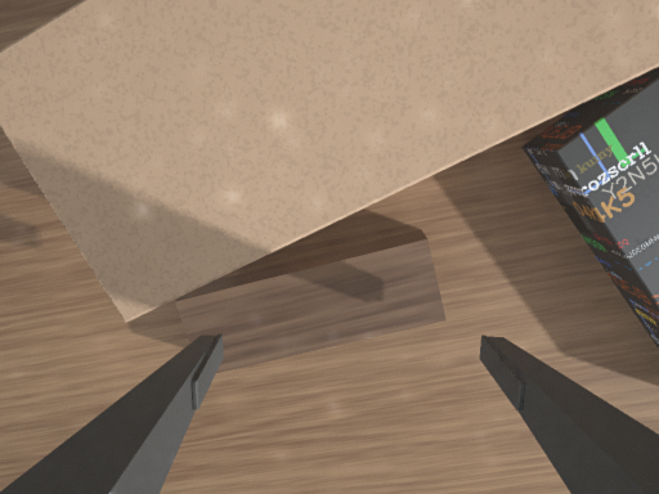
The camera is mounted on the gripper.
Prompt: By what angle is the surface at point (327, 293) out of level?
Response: Roughly 0°.

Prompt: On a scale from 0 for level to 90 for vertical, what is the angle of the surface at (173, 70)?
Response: Roughly 0°.

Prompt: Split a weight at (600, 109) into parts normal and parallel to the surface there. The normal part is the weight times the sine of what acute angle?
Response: Roughly 1°.

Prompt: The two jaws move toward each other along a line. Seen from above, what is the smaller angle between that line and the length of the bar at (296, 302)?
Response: Roughly 16°.

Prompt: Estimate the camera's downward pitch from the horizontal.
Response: Roughly 75°.

